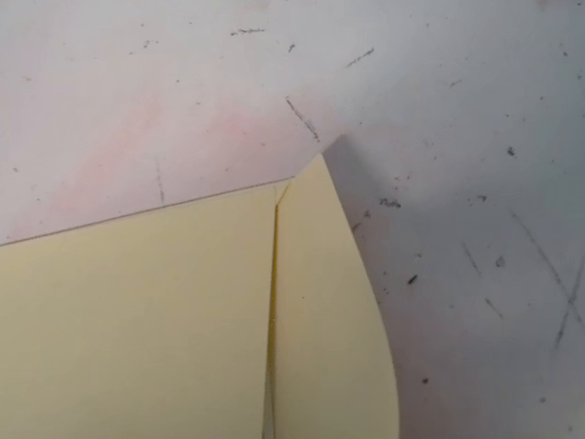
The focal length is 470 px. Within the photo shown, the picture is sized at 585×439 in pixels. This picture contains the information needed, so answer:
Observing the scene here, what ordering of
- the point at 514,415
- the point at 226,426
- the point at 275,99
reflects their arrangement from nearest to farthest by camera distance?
the point at 514,415, the point at 226,426, the point at 275,99

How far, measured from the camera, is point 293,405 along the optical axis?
0.118 metres

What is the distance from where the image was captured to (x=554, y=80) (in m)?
0.122

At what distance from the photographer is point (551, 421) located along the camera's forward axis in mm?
97

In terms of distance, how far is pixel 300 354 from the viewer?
12.2 centimetres

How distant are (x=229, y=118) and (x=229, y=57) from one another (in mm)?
21

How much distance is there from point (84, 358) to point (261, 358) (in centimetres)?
5.4

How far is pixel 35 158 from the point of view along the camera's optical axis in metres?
0.175

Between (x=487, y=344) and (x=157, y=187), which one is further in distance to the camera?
(x=157, y=187)

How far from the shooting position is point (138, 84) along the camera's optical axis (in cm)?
17.0

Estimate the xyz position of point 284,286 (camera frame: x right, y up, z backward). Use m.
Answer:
(-0.001, -0.018, -0.129)

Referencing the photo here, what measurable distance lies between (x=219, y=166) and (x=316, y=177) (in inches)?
1.23

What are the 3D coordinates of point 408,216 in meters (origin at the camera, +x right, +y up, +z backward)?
(0.032, 0.000, -0.124)

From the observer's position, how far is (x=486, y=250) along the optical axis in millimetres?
114

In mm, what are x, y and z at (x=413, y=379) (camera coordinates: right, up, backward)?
(30, -37, -110)

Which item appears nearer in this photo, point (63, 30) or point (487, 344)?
point (487, 344)

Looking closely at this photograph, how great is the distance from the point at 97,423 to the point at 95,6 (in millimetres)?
133

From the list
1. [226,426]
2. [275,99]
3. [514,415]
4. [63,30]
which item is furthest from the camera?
[63,30]

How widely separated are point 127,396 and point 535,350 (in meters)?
0.108

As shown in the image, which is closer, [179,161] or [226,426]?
[226,426]

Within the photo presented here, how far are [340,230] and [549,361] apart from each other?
62mm

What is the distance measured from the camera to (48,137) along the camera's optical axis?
0.576 ft

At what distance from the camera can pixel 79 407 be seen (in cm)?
13.9
